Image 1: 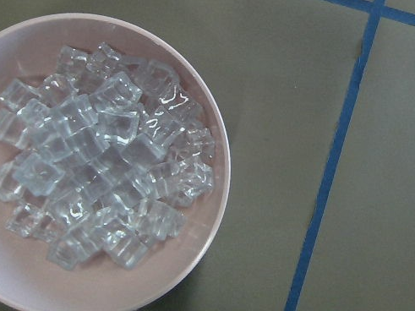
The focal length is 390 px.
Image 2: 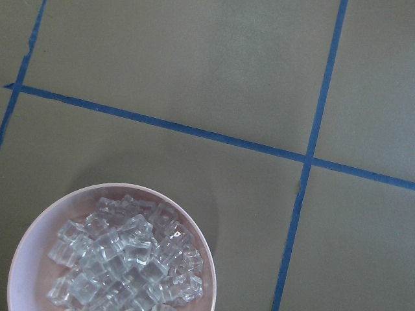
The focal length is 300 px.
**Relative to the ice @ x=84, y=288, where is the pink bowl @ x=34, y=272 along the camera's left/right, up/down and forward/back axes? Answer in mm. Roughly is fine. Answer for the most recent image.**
Left: 55mm, then up: 17mm, then forward: 1mm.

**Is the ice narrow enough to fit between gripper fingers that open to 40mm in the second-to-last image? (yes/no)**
Yes.

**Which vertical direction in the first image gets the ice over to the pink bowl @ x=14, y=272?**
Down.

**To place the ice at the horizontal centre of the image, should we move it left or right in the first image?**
Right.

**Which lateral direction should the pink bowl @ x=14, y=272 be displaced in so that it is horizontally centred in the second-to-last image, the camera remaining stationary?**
Right.

